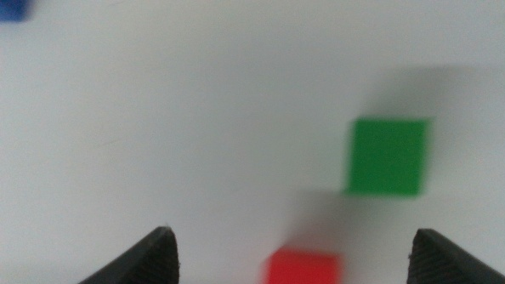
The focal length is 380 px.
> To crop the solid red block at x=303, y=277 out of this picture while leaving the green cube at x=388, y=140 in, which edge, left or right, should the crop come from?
left
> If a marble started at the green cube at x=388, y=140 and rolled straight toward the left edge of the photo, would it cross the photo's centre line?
yes
